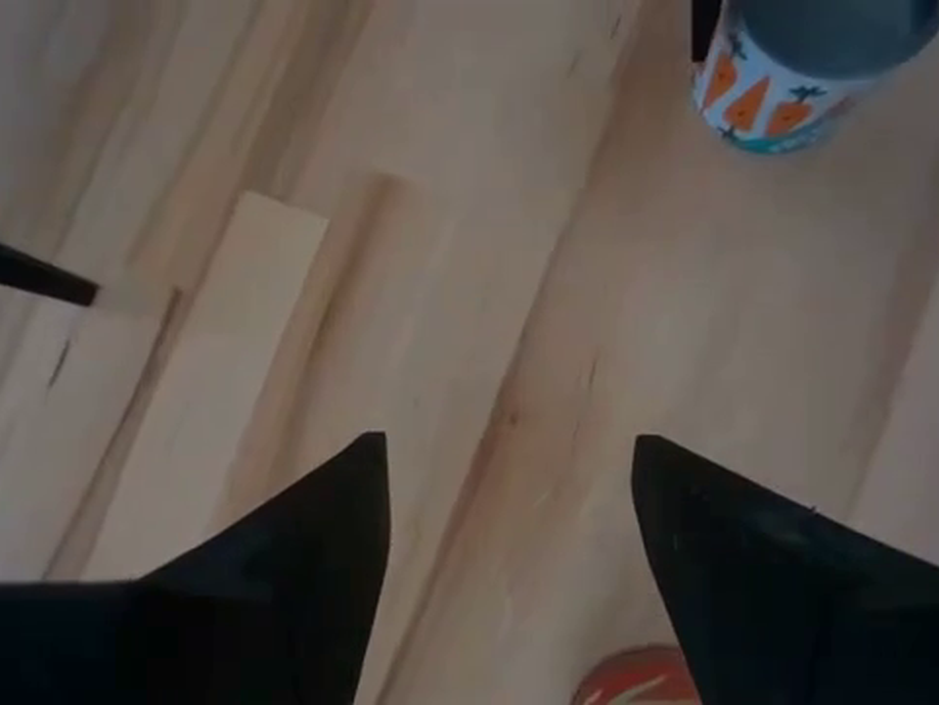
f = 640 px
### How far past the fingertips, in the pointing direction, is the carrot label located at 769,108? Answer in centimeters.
Close to 13.5 centimeters.

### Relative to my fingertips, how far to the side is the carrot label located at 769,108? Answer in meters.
My estimate is 0.094 meters right.

